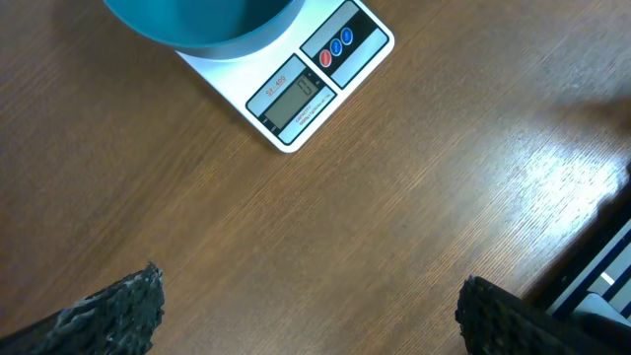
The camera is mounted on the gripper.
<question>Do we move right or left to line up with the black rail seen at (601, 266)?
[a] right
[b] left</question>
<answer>[a]</answer>
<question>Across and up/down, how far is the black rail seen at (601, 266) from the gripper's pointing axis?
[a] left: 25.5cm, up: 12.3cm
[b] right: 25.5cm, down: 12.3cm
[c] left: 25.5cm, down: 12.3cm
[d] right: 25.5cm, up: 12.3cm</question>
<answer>[b]</answer>
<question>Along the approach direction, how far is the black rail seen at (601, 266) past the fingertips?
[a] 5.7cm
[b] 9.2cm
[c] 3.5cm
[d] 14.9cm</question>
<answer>[d]</answer>
